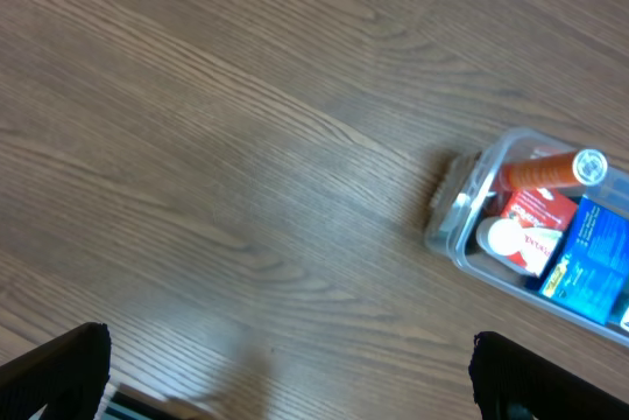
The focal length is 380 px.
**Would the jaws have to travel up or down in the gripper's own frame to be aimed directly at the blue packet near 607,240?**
down

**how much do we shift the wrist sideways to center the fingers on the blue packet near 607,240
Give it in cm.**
33.2 cm right

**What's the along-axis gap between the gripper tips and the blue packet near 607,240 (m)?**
approximately 0.268 m

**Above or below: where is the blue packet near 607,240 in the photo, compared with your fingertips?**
above

